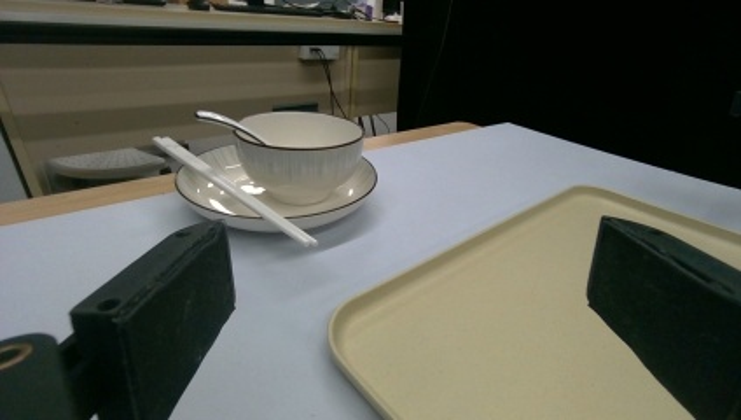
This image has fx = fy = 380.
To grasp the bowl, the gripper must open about 3.9 inches.
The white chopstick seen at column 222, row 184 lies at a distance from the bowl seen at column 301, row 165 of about 2.7 inches.
